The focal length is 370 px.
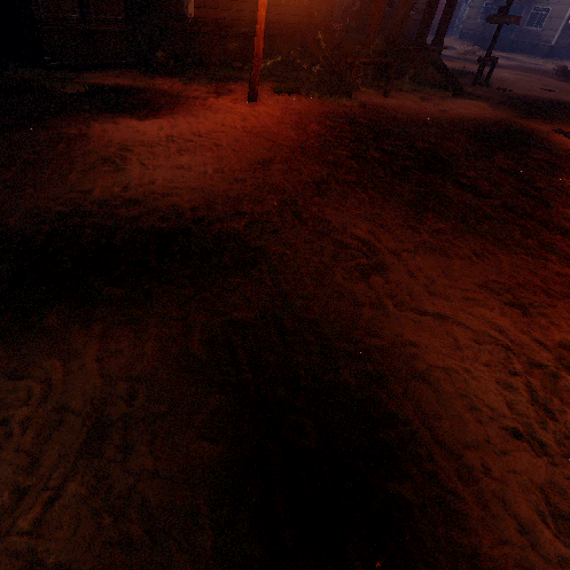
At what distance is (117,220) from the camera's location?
3.38m

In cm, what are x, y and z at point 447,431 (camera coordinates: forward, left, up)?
(229, -93, -84)

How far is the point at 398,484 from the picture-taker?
1.98 m

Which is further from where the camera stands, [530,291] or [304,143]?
[304,143]

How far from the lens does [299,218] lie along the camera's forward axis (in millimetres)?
3968

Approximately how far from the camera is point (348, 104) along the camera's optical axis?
8.43m

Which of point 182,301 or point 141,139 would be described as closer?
point 182,301

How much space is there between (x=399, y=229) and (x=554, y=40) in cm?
3773

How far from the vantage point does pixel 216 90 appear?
25.8ft

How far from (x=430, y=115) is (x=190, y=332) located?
870cm

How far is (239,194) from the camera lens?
164 inches

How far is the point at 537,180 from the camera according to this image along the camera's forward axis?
20.1 feet

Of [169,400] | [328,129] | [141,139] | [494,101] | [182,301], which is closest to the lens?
[169,400]

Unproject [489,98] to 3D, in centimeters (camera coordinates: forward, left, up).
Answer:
(1182, -645, 600)

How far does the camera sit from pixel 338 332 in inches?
109

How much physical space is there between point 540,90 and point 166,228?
17778mm

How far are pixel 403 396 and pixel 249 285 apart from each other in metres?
1.36

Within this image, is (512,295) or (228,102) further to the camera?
(228,102)

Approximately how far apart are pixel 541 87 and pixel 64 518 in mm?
20571

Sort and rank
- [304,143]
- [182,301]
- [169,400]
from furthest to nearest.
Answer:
[304,143] > [182,301] > [169,400]

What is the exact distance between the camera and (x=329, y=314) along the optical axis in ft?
9.36

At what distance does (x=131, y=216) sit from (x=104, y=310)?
131 cm

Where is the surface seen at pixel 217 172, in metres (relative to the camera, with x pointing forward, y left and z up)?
(4.55, 0.88, 1.45)
